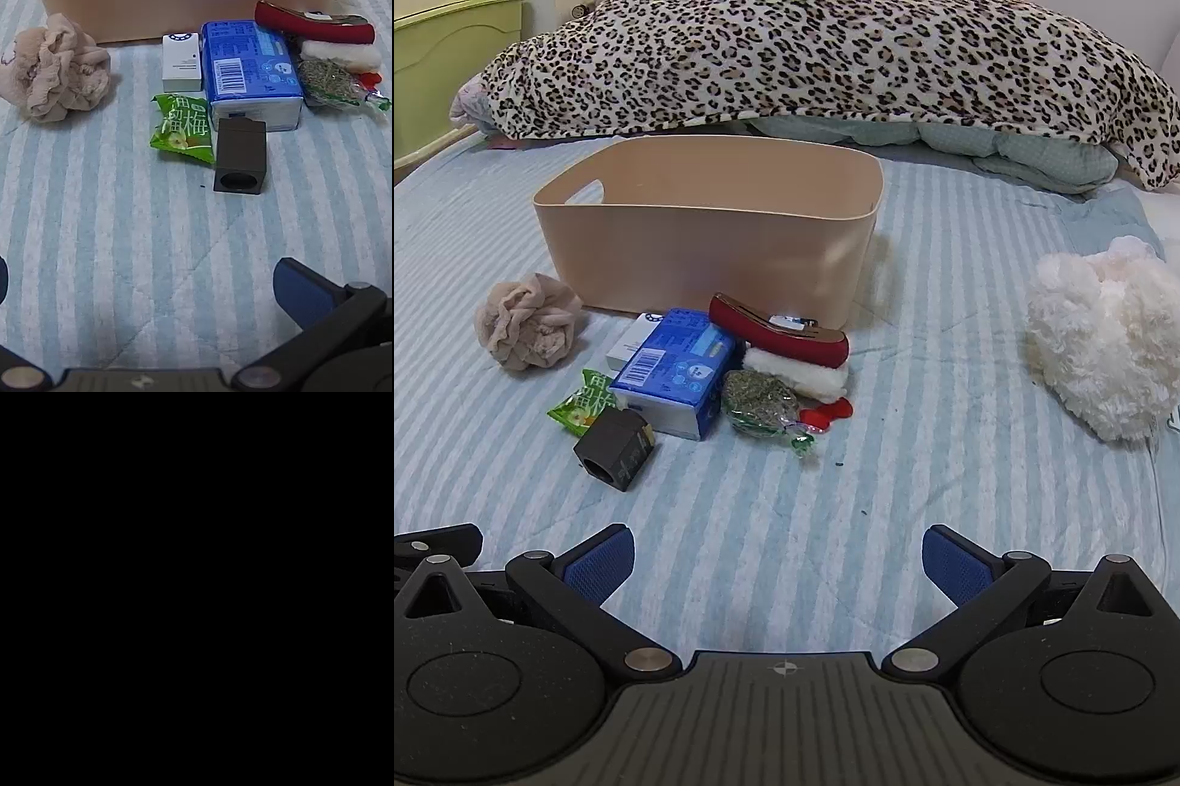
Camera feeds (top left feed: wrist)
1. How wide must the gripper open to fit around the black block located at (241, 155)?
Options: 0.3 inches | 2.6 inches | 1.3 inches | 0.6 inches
1.3 inches
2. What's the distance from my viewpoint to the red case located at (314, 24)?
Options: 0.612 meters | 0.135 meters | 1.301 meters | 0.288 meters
0.288 meters
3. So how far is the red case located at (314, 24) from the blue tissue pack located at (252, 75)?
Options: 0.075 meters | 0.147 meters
0.075 meters
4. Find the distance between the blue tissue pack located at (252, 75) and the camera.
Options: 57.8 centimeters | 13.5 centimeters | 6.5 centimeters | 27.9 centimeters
27.9 centimeters
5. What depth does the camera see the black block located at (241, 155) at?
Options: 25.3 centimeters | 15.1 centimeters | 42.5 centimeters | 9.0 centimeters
25.3 centimeters
